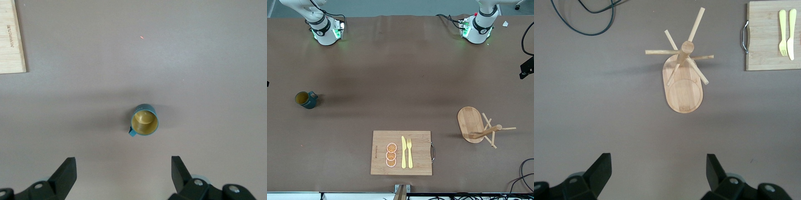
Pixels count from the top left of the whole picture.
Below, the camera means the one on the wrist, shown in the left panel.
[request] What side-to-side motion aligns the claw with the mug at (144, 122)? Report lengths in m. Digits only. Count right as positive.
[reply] 0.050
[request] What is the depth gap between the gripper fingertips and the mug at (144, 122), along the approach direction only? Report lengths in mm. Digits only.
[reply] 399
